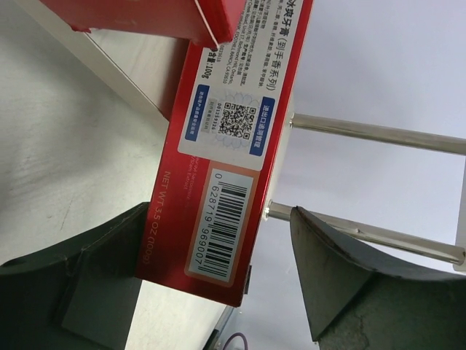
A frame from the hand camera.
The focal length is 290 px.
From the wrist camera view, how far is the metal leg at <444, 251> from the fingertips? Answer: 38.5 centimeters.
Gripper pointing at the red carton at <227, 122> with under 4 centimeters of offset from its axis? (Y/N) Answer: N.
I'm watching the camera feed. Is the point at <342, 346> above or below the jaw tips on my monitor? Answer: Below.
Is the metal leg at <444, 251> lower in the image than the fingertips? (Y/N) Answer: Y.
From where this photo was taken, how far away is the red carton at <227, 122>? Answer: 11.5 centimeters.
